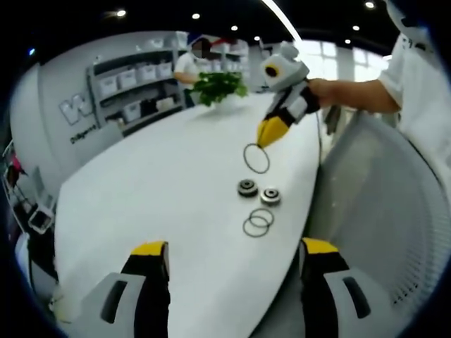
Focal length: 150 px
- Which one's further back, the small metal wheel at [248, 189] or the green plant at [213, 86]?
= green plant
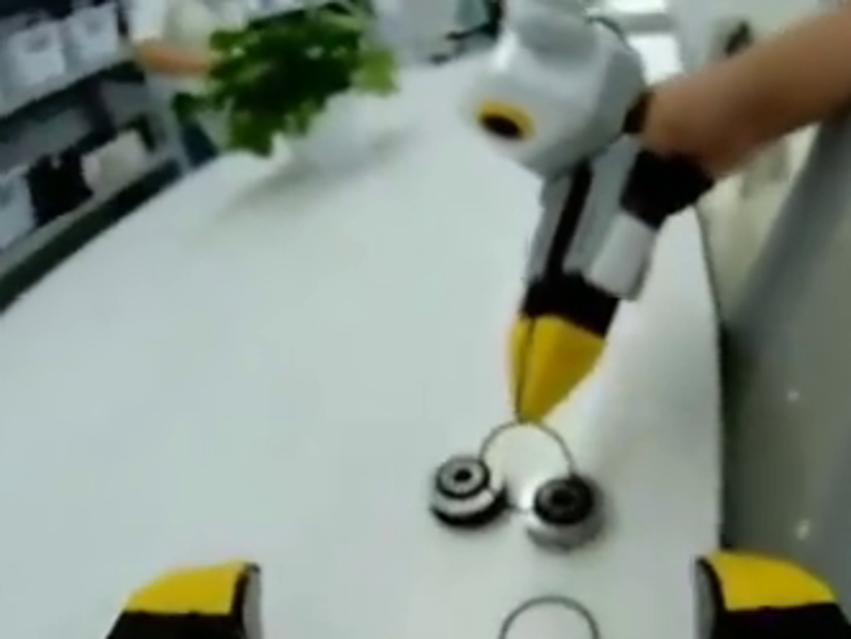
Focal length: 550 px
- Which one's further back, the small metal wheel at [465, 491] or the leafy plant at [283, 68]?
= leafy plant
